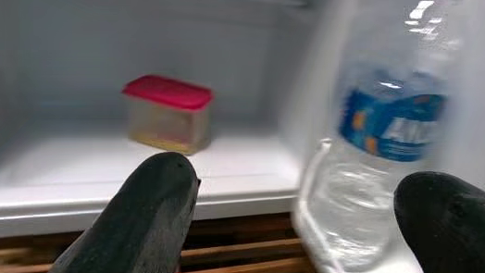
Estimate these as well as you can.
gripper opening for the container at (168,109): 9.2 cm
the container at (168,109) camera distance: 41.4 cm
